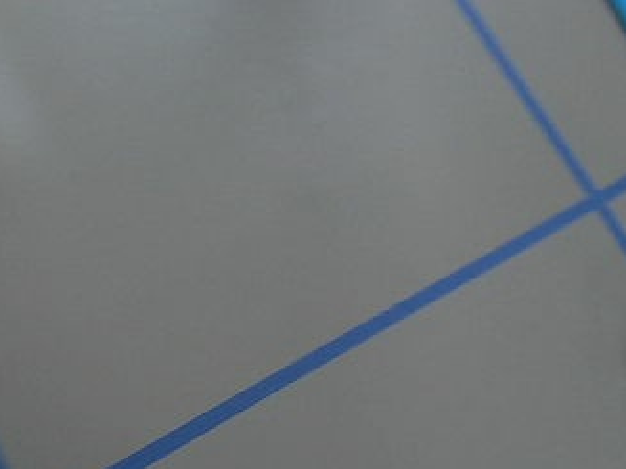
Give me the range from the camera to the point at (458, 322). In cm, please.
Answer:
54.0 centimetres
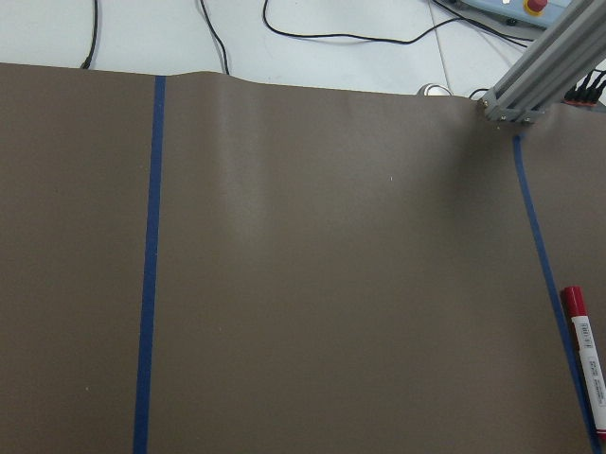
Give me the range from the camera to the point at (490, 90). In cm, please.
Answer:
50.9 centimetres
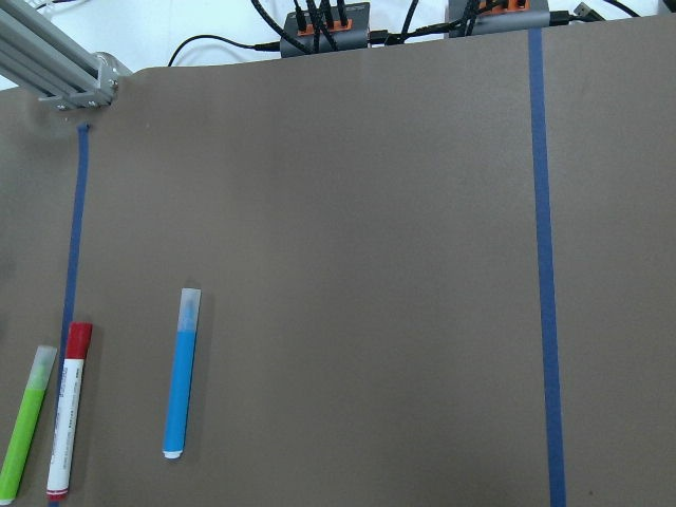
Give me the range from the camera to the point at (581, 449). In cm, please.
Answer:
33.1 centimetres
